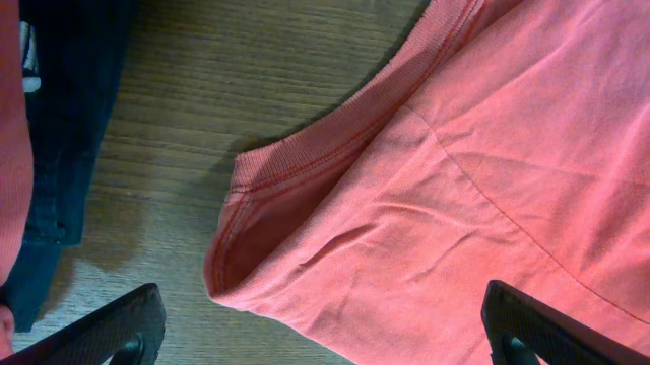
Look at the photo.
From the wrist cam's point of view, where is the red fabric at x=465, y=181 relative to the gripper's aim, horizontally and vertically?
[A] left by 71 millimetres and up by 0 millimetres
[B] right by 71 millimetres and up by 0 millimetres
-> B
Figure out whether the dark garment at x=79, y=25 lies left or right of the hand.
[A] left
[B] right
-> A
fingertips to the red fabric at x=465, y=181, forward component along the tool axis only?
[A] 272 millimetres
[B] 146 millimetres
[C] 78 millimetres
-> C
Quick check: fingertips to the dark garment at x=79, y=25, along the approach axis, how far?
[A] 32 millimetres
[B] 52 millimetres
-> B
how about the dark garment at x=79, y=25, up or down from the gripper axis in the gripper cam?
[A] down
[B] up
-> B
